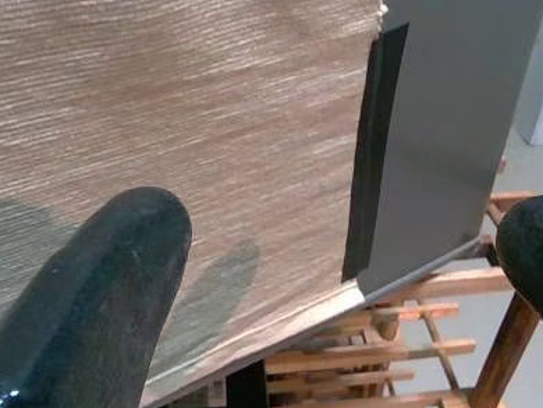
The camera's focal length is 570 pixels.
The z-distance from the camera to pixel 114,82 is 14.0cm.
The z-distance from the camera to pixel 362,224 is 26.7cm.
The z-distance from the camera to pixel 293,20 is 16.6cm.
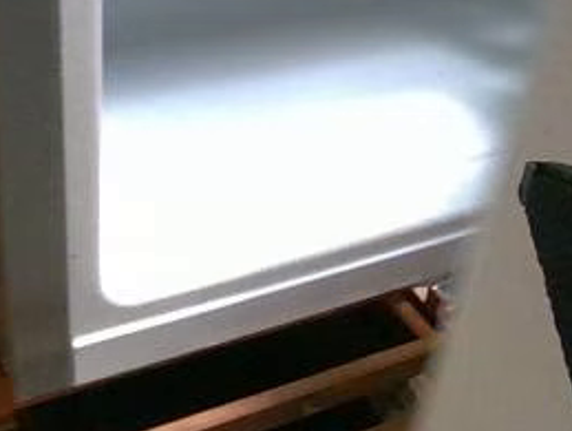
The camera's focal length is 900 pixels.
The z-distance from the camera to pixel 202,272 is 37.6cm.
The z-distance from the camera to the fridge @ 299,140 is 45.2cm.
The z-distance from the camera to pixel 20,149 is 28.9cm.
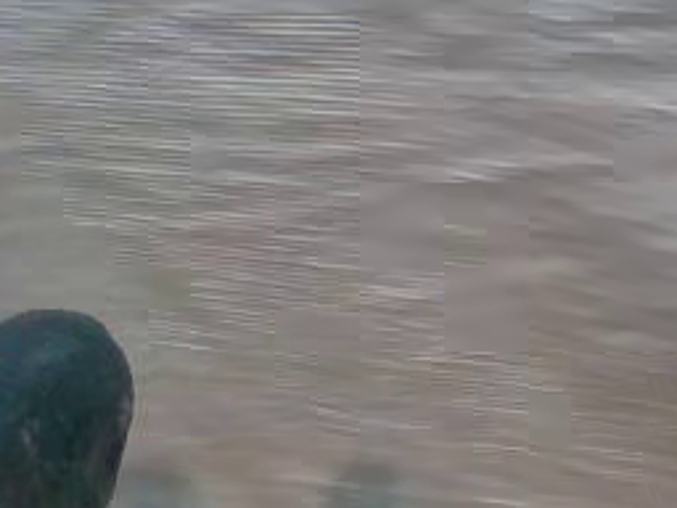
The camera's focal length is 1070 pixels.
The z-distance from the camera to pixel 628,183 is 21.7cm.
The z-distance from the camera to the cloth @ 522,72 is 21.6cm.
The z-distance from the camera to pixel 612,91 is 21.2cm.
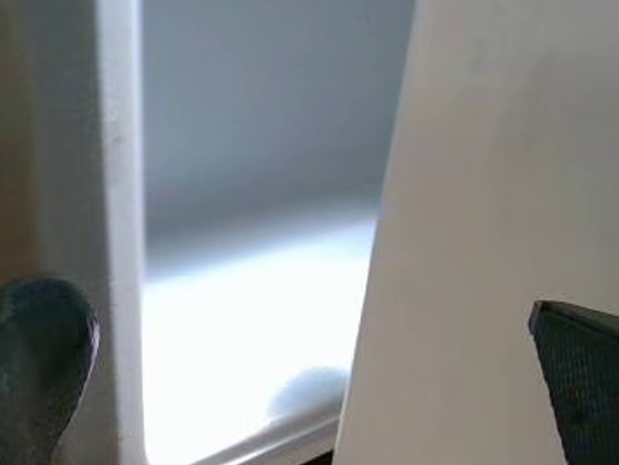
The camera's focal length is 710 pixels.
The z-distance from the camera to pixel 482,125 is 14.6cm.
The z-distance from the camera to pixel 378,257 is 17.5cm.
The z-distance from the camera to pixel 406,111 is 16.0cm.
